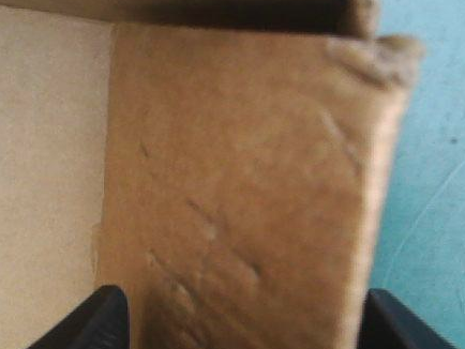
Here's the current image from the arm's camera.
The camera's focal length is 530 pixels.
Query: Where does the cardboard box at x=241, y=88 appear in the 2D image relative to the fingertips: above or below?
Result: above
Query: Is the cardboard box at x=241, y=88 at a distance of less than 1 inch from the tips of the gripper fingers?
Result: no
